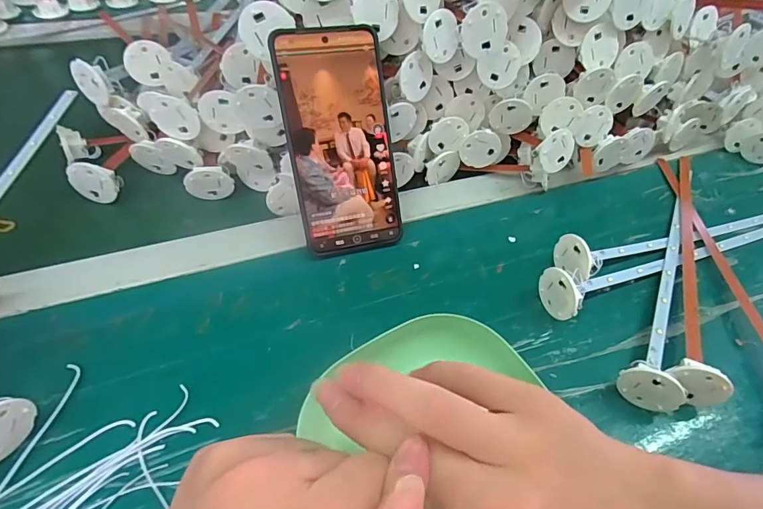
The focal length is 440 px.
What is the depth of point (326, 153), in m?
0.334
